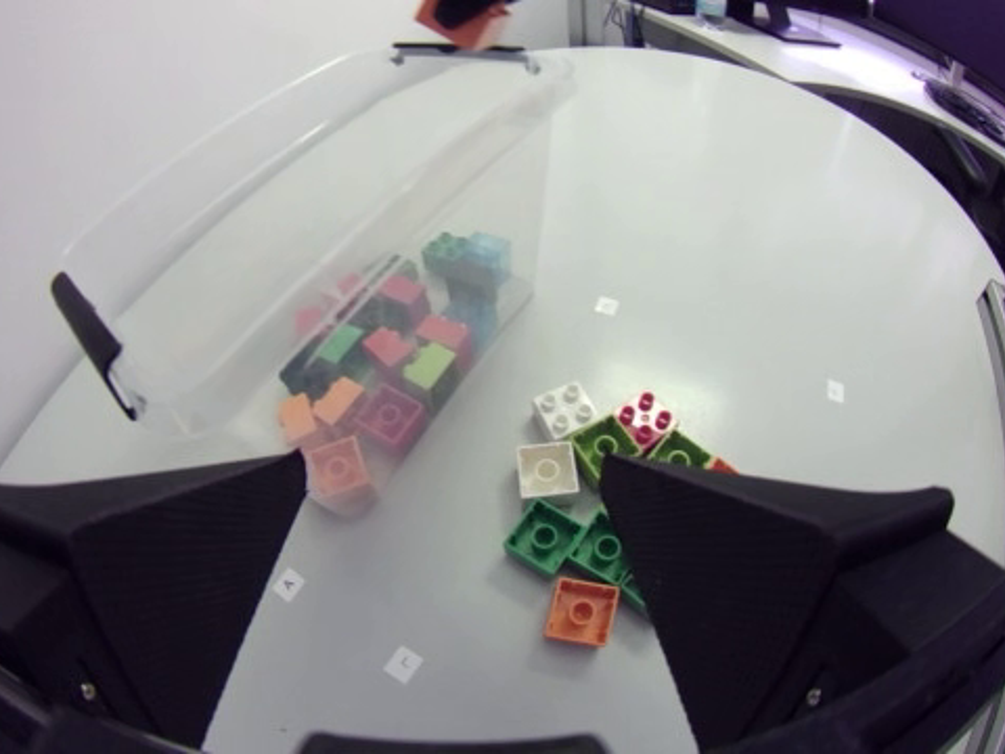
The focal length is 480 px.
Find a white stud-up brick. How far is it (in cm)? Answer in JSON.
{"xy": [566, 411], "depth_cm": 27.6}
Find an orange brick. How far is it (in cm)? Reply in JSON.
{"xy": [585, 600], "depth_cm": 20.2}
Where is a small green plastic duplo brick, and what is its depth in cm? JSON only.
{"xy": [547, 533], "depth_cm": 23.2}
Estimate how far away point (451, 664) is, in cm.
20.8
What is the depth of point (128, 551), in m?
0.04
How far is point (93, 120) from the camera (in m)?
0.35
